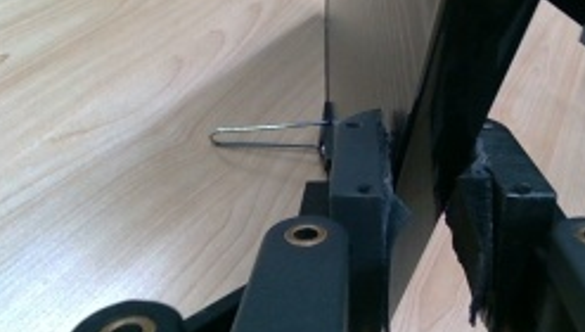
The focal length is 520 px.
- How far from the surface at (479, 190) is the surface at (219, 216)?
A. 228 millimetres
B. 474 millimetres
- A
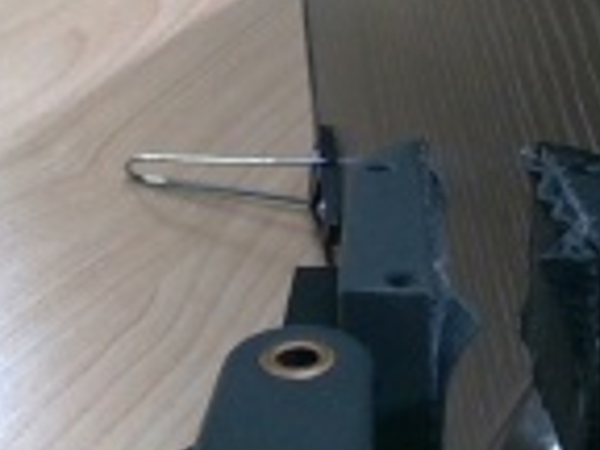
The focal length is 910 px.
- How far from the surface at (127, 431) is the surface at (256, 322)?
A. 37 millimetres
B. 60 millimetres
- B
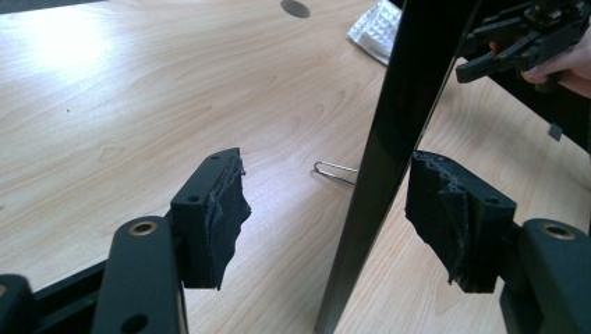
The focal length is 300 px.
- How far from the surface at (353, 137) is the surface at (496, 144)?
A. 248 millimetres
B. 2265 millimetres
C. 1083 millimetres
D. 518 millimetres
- A
